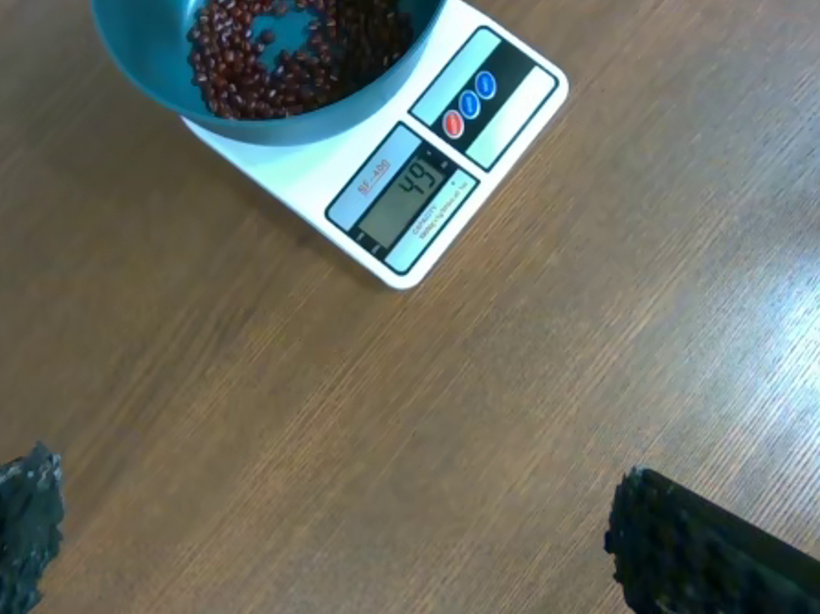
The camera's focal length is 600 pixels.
lateral correction for the bowl at <134, 46> - Left
the bowl at <134, 46> forward distance from tips along the gripper's pointing direction - 23.6 cm
